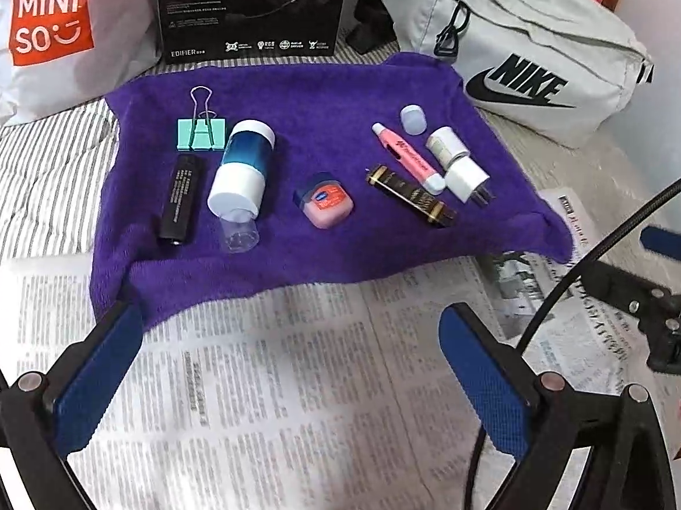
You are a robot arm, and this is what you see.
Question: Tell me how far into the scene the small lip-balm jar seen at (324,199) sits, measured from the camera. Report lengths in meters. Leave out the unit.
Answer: 0.252

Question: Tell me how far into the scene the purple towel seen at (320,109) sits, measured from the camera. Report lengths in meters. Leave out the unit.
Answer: 0.343

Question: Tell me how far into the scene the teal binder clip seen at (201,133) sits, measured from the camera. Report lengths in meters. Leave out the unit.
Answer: 0.295

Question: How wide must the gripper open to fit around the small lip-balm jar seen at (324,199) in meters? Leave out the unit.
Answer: 0.035

